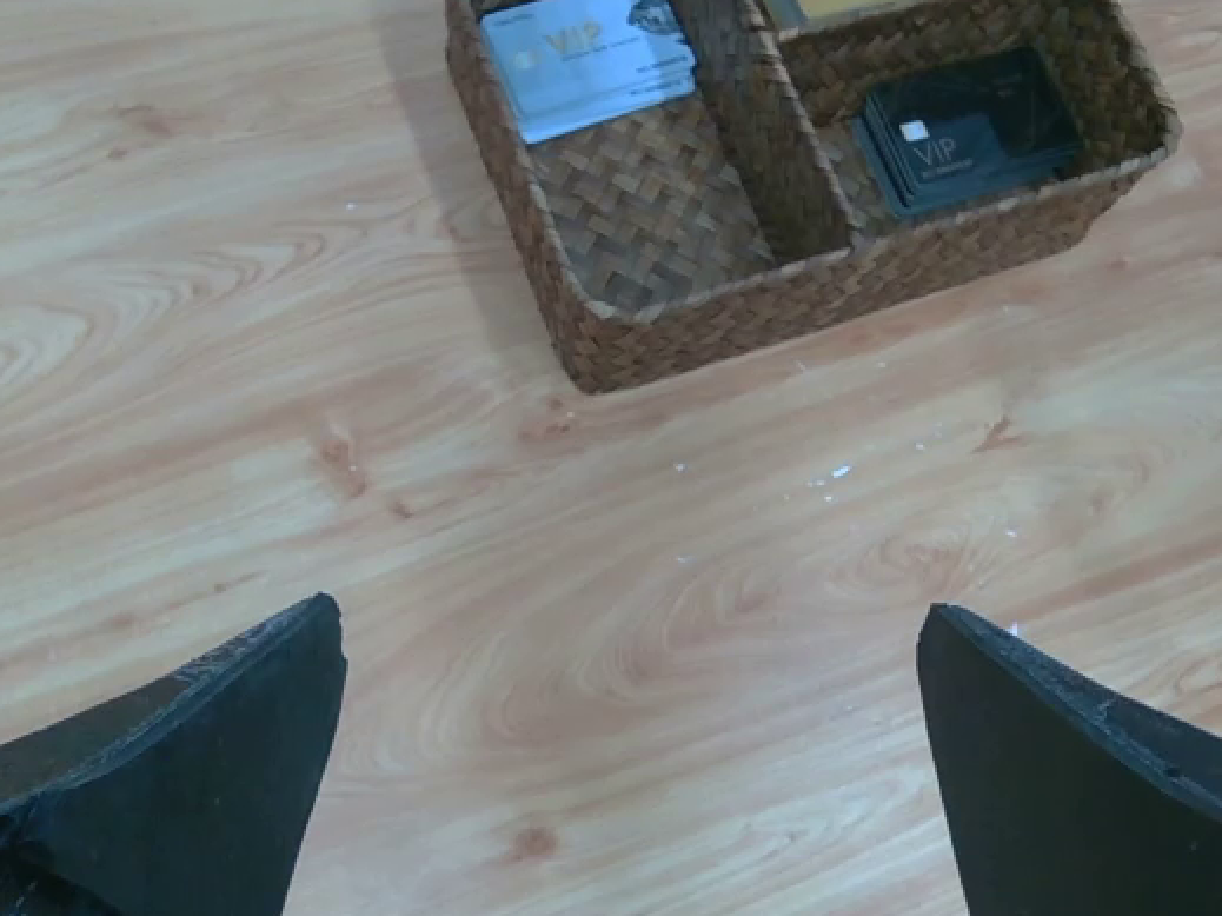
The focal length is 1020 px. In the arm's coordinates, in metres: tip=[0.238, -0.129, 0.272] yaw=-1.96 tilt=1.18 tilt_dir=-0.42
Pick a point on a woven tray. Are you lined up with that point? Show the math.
Woven tray: at (707, 231)
Spot straight below the gripper: (576, 743)
Offset right in the image ≈ 0.054 m
Offset up in the image ≈ 0.225 m
Image right, in the arm's axes = (cos(yaw), sin(yaw)) = (cos(-1.96), sin(-1.96)) = (-0.379, -0.925)
Image up, in the arm's axes = (-sin(yaw), cos(yaw)) = (0.925, -0.379)
Move = offset right × image right + offset up × image up = 0.054 × (-0.379, -0.925) + 0.225 × (0.925, -0.379) = (0.188, -0.135) m
Target = tip + move = (0.238, -0.129) + (0.188, -0.135) = (0.426, -0.264) m
Length of the move = √(0.188² + (-0.135)²) = 0.231 m
Lined up (within 0.02 m)? 0.231 ≥ 0.02, so no
